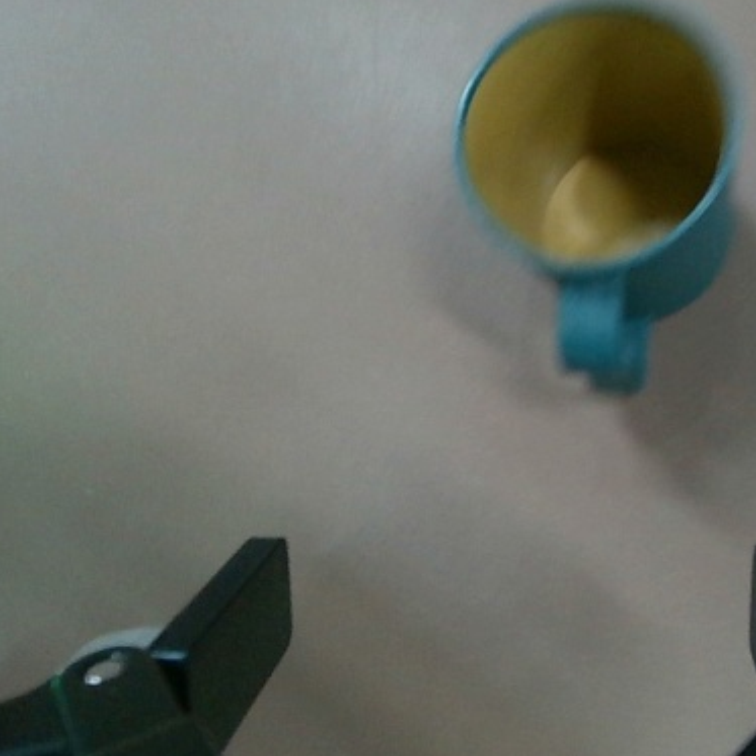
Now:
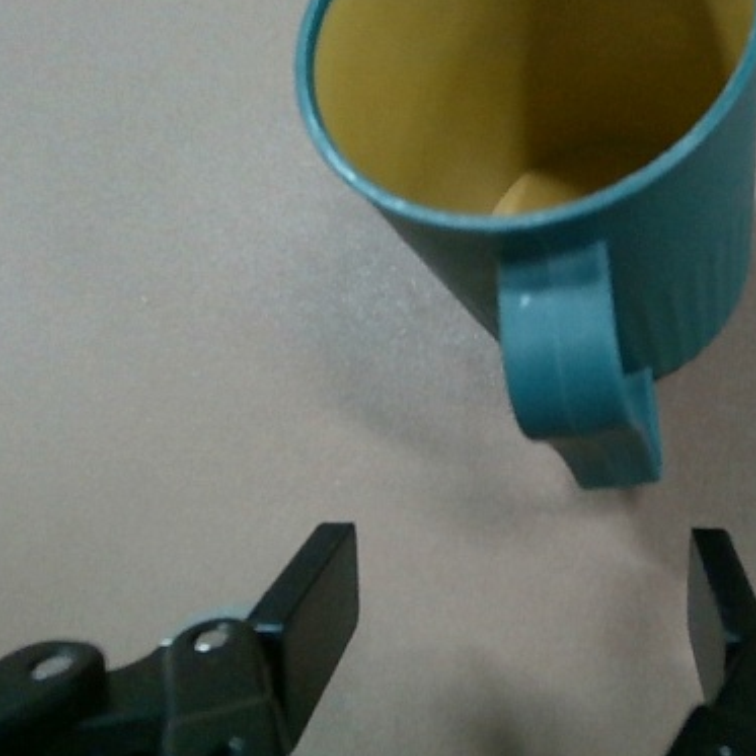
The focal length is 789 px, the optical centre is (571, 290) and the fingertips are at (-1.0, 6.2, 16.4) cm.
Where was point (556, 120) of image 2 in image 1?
[607, 133]
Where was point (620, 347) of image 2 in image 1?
[625, 320]
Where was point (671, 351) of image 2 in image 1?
[663, 308]
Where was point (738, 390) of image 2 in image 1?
[706, 335]
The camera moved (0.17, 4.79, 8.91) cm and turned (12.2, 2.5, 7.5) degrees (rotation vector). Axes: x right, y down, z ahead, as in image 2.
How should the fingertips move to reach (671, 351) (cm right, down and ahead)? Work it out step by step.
Same point in image 1: (663, 308)
Lens distortion: small
Corrected for the turn = (663, 308) rotated by (-12.2, -2.5, -7.5) degrees = (643, 468)
Disparity in y = 468 - 351 = 117 px
Pixels from centre = 468 - 290 = 178 px
Depth = (focal length * move down - pixels from centre * move ahead) / disparity = (789 * 4.79 - 178 * 8.91) / 117 = (3779.31 - 1585.98) / 117 = 2193.33 / 117 = 18.7 cm
Right of the camera = (x - centre x) * depth / focal length = (671 - 571) * 18.7 / 789 = 2.4 cm
Down from the camera = (y - centre y) * depth / focal length = (351 - 290) * 18.7 / 789 = 1.4 cm
From the fingertips = (right, down, depth) - fingertips = (2.4, 1.4, 18.7) - (-1.0, 6.2, 16.4) = (3.4, -4.8, 2.3) cm
Between the fingers? no
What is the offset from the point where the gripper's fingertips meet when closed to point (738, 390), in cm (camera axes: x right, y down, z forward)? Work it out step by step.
Same point in image 1: (706, 335)
Lens distortion: small
Corrected for the turn = (706, 335) rotated by (-12.2, -2.5, -7.5) degrees = (691, 490)
Disparity in y = 490 - 390 = 100 px
Pixels from centre = 490 - 290 = 200 px
Depth = (focal length * move down - pixels from centre * move ahead) / disparity = (789 * 4.79 - 200 * 8.91) / 100 = (3779.31 - 1782) / 100 = 1997.31 / 100 = 20.0 cm
Right of the camera = (x - centre x) * depth / focal length = (738 - 571) * 20.0 / 789 = 4.2 cm
Down from the camera = (y - centre y) * depth / focal length = (390 - 290) * 20.0 / 789 = 2.5 cm
From the fingertips = (right, down, depth) - fingertips = (4.2, 2.5, 20.0) - (-1.0, 6.2, 16.4) = (5.2, -3.7, 3.6) cm
Between the fingers? no
